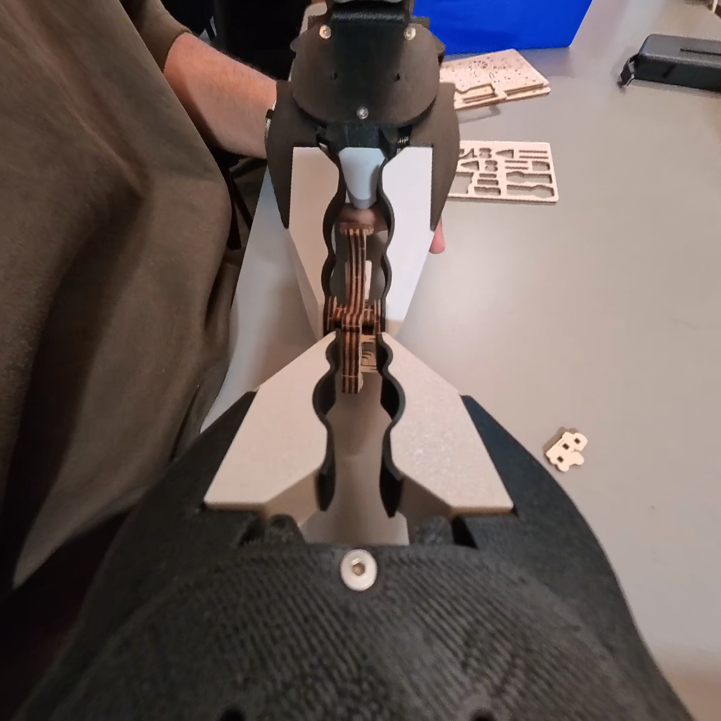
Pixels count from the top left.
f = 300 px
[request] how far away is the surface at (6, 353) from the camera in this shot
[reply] 0.116 m.
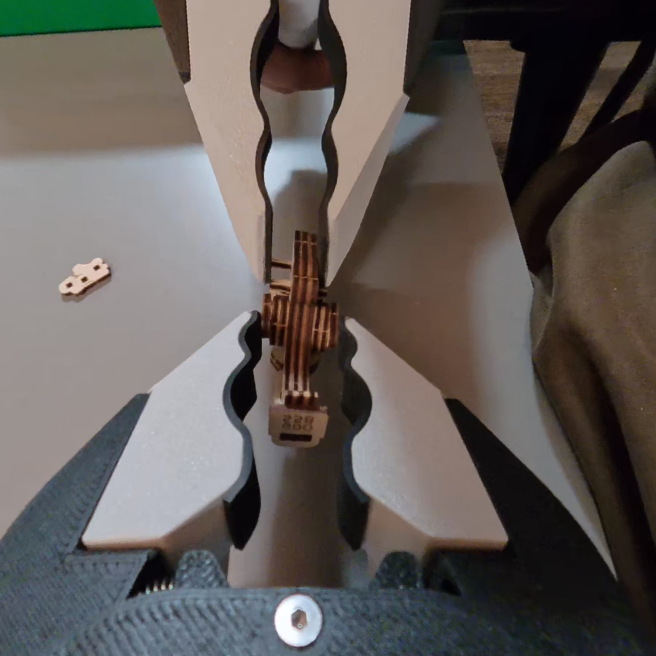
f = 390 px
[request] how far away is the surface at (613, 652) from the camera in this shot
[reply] 0.051 m.
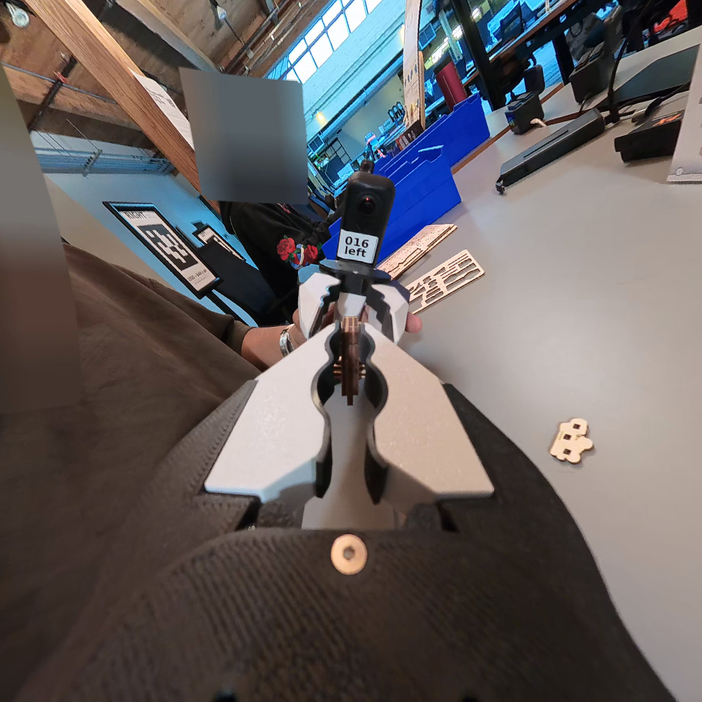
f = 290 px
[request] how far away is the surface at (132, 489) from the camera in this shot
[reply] 0.207 m.
